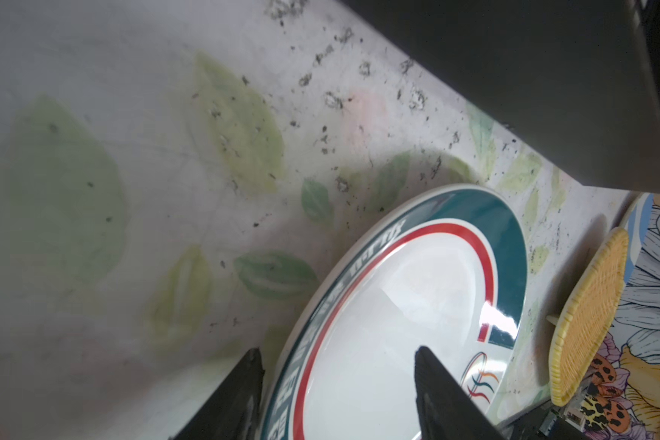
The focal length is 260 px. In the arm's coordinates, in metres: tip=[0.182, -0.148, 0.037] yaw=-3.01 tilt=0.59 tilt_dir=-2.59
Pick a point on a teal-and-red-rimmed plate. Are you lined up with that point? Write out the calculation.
Teal-and-red-rimmed plate: pixel (399, 314)
Spot straight below the gripper: (319, 342)
Gap right in the image ≈ 0.051 m
Gap up in the image ≈ -0.009 m (as if seen from straight overhead; perspective puts the point's pixel above the landing spot)
Image right, in the arm's axes = (cos(yaw), sin(yaw)) = (cos(-3.01), sin(-3.01)) = (-0.991, -0.131)
Image up, in the arm's axes = (-sin(yaw), cos(yaw)) = (0.131, -0.991)
Move = gap right × image right + gap up × image up = 0.051 × (-0.991, -0.131) + (-0.009) × (0.131, -0.991) = (-0.052, 0.002) m
Goal = tip + move = (0.182, -0.148) + (-0.052, 0.002) = (0.130, -0.146) m
Length of the move = √((-0.052)² + 0.002²) = 0.052 m
Lined up (within 0.02 m)? 0.052 ≥ 0.02, so no
